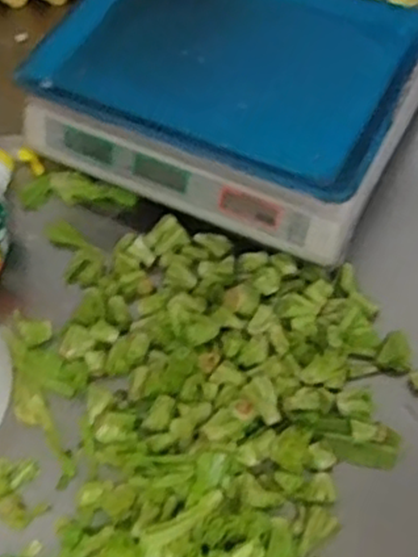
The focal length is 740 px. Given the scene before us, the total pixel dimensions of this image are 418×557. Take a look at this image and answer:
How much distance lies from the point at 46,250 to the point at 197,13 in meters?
0.271

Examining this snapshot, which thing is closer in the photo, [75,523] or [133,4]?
[75,523]

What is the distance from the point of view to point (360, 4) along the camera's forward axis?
69.9cm

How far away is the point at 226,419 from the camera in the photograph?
568 millimetres

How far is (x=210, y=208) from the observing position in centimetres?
66.4

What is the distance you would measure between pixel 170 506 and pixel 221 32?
0.437 m

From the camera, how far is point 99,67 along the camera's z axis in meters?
0.684

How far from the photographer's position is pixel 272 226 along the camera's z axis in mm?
640

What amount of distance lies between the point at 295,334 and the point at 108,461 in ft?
0.604

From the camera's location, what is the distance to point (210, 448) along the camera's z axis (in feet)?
1.814

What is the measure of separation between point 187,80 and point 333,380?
1.026ft

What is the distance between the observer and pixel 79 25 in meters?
0.715

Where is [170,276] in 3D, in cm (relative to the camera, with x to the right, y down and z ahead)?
(-3.5, -0.2, 66.8)

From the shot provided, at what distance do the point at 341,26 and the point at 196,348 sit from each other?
0.338 metres

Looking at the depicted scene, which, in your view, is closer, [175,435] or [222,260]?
[175,435]

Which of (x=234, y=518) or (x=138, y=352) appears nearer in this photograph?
(x=234, y=518)

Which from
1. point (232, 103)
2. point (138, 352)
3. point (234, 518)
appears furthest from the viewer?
point (232, 103)

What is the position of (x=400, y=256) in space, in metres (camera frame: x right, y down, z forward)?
(0.185, -0.021, 0.718)

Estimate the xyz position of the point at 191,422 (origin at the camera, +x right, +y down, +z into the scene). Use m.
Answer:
(-0.014, 0.114, 0.587)

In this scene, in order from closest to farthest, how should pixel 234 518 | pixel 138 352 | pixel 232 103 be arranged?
1. pixel 234 518
2. pixel 138 352
3. pixel 232 103

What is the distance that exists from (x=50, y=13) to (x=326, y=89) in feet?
1.312

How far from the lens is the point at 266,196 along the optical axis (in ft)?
2.052

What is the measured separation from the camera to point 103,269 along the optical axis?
68.0 centimetres
